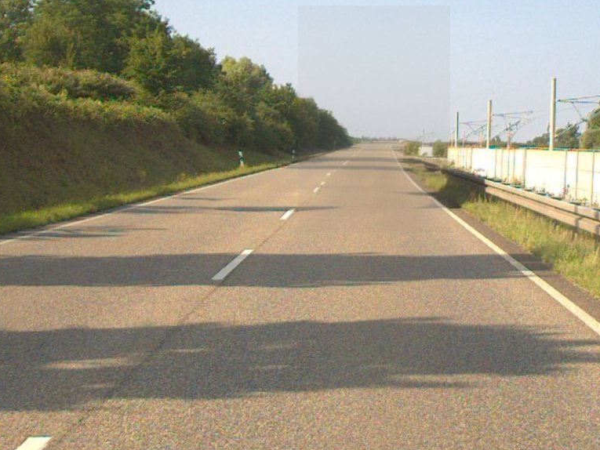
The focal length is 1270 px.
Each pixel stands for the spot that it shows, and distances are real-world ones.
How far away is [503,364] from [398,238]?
12371mm

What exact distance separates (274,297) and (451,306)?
1846 mm

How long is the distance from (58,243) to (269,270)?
5028 millimetres

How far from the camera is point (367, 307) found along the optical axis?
39.8 feet

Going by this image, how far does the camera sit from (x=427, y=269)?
1604cm

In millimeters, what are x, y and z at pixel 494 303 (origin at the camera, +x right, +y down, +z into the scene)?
(1914, 745, 12442)

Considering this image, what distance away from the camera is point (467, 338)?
1033 cm

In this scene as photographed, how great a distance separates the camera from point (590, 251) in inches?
680

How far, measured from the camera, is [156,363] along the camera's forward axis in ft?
29.5

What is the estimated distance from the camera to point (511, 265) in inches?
654

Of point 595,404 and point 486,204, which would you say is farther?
point 486,204

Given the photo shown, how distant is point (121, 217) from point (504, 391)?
18.8m

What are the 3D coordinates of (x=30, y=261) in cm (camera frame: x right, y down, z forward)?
(-340, 43, 1648)

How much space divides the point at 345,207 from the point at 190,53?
167 ft

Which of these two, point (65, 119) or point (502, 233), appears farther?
point (65, 119)

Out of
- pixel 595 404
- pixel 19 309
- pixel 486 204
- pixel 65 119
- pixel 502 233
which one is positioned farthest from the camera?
pixel 65 119

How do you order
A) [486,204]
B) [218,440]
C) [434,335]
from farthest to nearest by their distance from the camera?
[486,204], [434,335], [218,440]

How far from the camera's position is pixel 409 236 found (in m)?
21.9

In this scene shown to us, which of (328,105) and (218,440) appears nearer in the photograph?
(218,440)

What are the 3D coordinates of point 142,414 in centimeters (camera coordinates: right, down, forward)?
(-88, 102, 733)

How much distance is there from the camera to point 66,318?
37.2 feet

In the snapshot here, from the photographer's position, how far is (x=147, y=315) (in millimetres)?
11539

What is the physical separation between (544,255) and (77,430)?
1123cm
